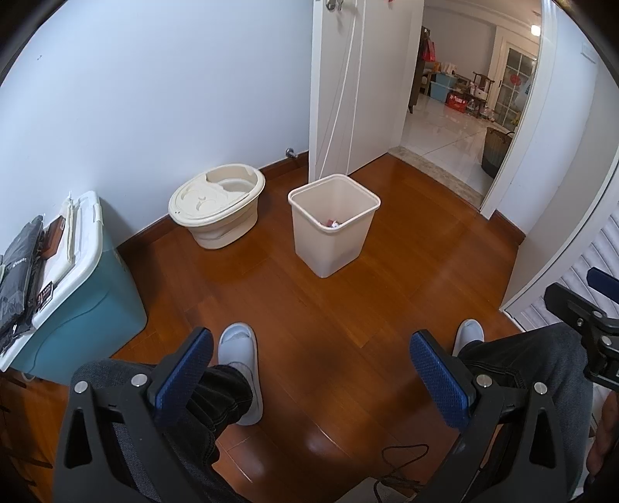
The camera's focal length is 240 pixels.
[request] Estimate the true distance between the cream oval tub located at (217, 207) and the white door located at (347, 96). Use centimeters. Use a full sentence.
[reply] The Euclidean distance from the cream oval tub located at (217, 207) to the white door located at (347, 96) measures 70.6 centimetres.
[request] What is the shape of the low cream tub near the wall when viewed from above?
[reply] Oval
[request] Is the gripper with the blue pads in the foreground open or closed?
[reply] The gripper is open.
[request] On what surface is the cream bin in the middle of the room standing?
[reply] On the brown wooden floor
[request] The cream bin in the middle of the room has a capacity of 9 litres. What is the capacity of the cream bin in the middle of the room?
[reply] 9 litres
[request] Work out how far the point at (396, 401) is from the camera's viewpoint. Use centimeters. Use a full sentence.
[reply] The distance from the camera to the point at (396, 401) is 57.1 centimetres.
